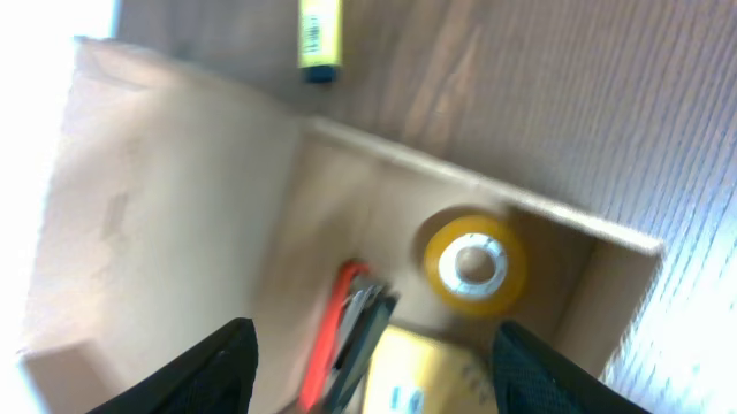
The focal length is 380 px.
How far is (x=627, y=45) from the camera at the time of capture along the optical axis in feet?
0.64

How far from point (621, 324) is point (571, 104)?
0.441 feet

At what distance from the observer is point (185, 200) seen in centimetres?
19.3

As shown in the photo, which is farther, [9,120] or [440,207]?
[9,120]

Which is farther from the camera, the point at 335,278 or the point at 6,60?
the point at 6,60

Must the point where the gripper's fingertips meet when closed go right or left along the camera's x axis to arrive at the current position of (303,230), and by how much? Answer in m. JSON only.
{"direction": "left", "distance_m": 0.035}

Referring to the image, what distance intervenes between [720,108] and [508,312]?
0.480 feet

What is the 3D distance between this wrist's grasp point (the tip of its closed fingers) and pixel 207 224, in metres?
0.12

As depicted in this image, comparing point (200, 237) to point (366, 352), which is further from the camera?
point (366, 352)

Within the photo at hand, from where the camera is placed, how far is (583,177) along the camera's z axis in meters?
0.20

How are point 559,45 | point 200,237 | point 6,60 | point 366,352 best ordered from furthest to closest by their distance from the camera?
point 6,60, point 366,352, point 559,45, point 200,237

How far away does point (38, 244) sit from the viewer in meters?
0.21

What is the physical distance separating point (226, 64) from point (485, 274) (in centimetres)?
25.6

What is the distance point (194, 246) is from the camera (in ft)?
0.62

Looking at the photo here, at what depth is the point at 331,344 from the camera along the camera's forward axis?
9.48 inches

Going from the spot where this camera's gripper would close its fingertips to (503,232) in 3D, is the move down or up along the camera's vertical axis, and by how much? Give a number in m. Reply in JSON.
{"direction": "up", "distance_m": 0.020}

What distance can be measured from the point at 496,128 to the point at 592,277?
97 mm

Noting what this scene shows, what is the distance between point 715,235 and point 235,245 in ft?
0.77

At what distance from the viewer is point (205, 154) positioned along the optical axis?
0.18 metres

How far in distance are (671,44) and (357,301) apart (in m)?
0.22

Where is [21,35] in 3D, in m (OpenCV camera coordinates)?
(-0.309, -0.152, 0.327)

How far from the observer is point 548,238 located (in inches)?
8.18

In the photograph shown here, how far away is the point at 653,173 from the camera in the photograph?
191mm

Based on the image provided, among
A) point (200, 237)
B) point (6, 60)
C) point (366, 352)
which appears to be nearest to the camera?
point (200, 237)

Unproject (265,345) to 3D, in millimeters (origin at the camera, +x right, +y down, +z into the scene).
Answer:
(-57, 74, 199)

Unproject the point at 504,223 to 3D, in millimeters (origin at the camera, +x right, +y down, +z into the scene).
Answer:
(78, 9, 217)

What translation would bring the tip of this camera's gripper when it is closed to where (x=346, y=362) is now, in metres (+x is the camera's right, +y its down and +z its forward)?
(-0.015, 0.065, 0.141)
